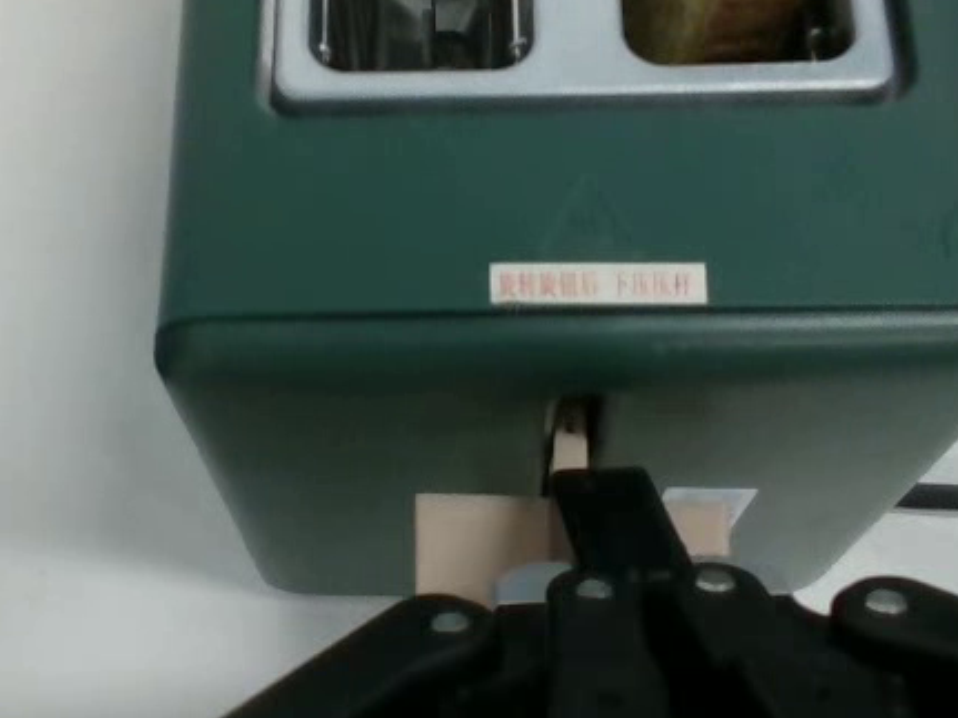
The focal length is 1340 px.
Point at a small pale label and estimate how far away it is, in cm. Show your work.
Position in the image: (601, 283)
Opposite edges: (490, 284), (705, 284)
Apparent size = 705 − 490 = 215 px
True size ≈ 3.0 cm
Distance from the camera = focal length × true size ÷ apparent size = 1340 × 3.0 ÷ 215 = 18.7 cm
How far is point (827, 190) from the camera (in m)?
0.19
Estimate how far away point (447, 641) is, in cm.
14.0
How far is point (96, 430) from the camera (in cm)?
35.5
